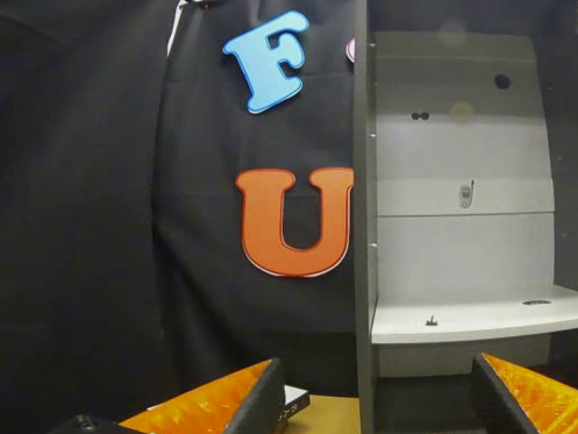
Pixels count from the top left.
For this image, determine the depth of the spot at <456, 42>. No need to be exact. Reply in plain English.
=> The camera sees the spot at <456, 42> at a depth of 63 cm.
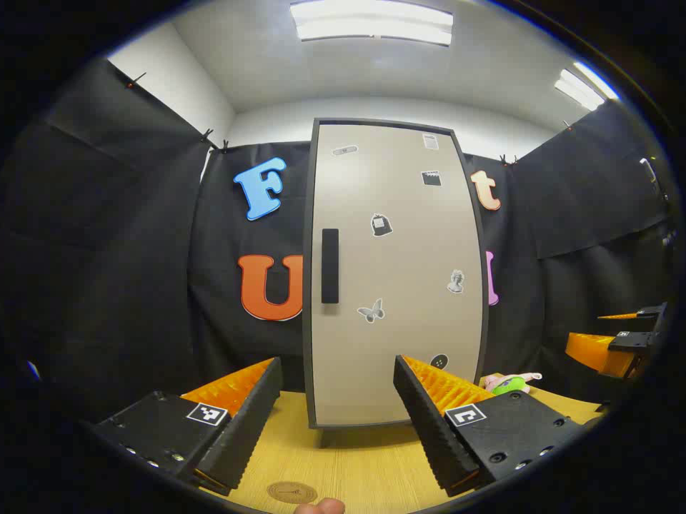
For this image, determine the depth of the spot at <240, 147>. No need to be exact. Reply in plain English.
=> The camera sees the spot at <240, 147> at a depth of 101 cm.
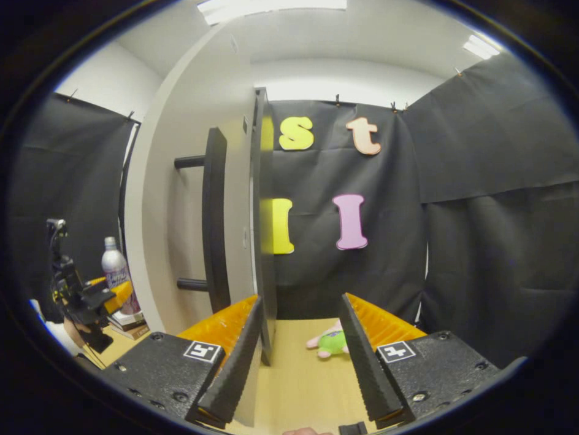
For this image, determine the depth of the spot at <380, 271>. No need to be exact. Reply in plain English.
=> The camera sees the spot at <380, 271> at a depth of 99 cm.
